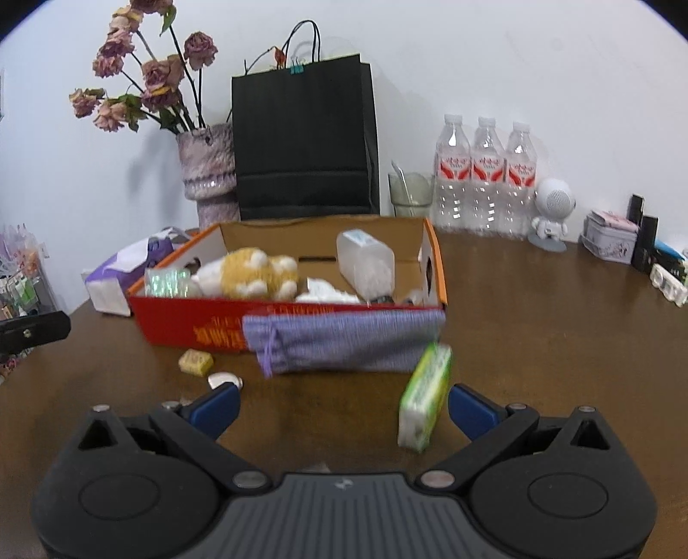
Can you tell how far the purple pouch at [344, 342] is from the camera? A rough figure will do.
Roughly 22cm

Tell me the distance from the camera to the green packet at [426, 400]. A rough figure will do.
Roughly 19cm

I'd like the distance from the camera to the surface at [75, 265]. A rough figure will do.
Roughly 100cm

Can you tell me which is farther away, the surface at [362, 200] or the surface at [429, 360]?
The surface at [362, 200]

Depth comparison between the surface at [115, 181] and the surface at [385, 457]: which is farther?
The surface at [115, 181]

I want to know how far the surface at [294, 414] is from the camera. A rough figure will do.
Roughly 25cm

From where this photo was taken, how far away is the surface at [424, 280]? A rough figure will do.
Roughly 39cm

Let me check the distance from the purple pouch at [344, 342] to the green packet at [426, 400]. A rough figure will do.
Roughly 7cm

